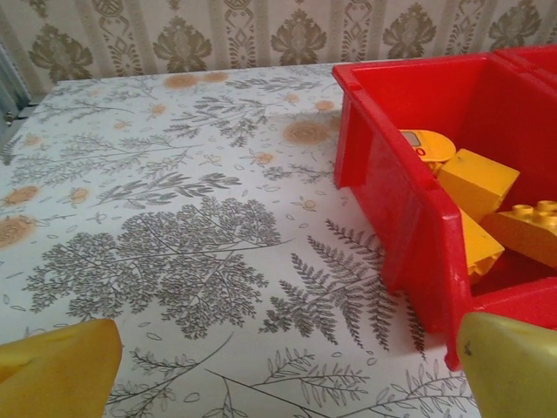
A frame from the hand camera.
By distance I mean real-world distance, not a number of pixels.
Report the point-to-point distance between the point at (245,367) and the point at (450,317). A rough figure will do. ~10 cm.
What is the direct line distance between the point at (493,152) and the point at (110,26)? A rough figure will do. ~41 cm.
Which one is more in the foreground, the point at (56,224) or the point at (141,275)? The point at (141,275).
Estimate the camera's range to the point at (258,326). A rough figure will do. ~18 cm.
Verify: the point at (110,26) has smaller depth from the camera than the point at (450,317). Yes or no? No.
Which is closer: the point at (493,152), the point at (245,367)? The point at (245,367).
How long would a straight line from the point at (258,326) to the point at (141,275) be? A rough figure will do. ~8 cm.
